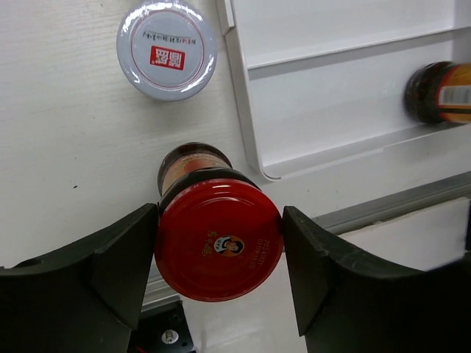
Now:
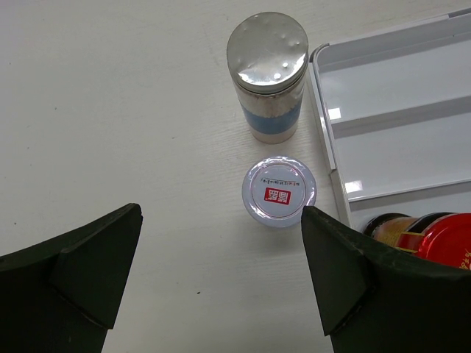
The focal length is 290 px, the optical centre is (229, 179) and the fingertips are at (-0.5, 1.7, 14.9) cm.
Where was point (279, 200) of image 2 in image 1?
[170, 64]
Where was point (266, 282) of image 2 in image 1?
[158, 164]
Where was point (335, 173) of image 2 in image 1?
[234, 33]
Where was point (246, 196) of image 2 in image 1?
[125, 59]
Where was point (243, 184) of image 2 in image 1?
[118, 44]
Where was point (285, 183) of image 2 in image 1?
[178, 40]
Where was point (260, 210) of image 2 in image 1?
[145, 78]
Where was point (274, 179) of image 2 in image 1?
[162, 33]
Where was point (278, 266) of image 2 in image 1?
[170, 146]
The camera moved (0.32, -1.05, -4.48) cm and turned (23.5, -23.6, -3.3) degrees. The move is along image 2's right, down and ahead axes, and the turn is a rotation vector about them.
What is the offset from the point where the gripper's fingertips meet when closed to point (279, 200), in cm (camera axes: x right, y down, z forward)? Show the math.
Same point in image 1: (170, 64)
Lens distortion: small
With the camera's turn undone = (170, 64) rotated by (-23.5, 23.6, 3.3) degrees = (296, 190)
Shift in x = 296 - 279 = 17 px
Pixels from centre = 296 - 229 = 67 px
Depth = (focal length * move right - pixels from centre * move ahead) / shift = (290 * 0.32 - 67 * (-4.48)) / 17 = (92.8 - (-300.16)) / 17 = 392.96 / 17 = 23.1 cm
Right of the camera = (x - centre x) * depth / focal length = (279 - 229) * 23.1 / 290 = 4.0 cm
Down from the camera = (y - centre y) * depth / focal length = (200 - 179) * 23.1 / 290 = 1.7 cm
Offset = (right, down, depth) - fingertips = (4.0, 1.7, 23.1) - (-0.5, 1.7, 14.9) = (4.5, 0.0, 8.2) cm
Is that point where the fingertips would close? no
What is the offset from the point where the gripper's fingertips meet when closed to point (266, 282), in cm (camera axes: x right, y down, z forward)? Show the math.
Same point in image 1: (158, 164)
Lens distortion: small, but there's too little parallax to triangulate reliably
Depth by eye ~ 32.1 cm
Right of the camera = (x - centre x) * depth / focal length = (266 - 229) * 32.1 / 290 = 4.1 cm
Down from the camera = (y - centre y) * depth / focal length = (282 - 179) * 32.1 / 290 = 11.4 cm
Offset = (right, down, depth) - fingertips = (4.1, 11.4, 32.1) - (-0.5, 1.7, 14.9) = (4.6, 9.7, 17.2) cm
Is that point where the fingertips would close? no
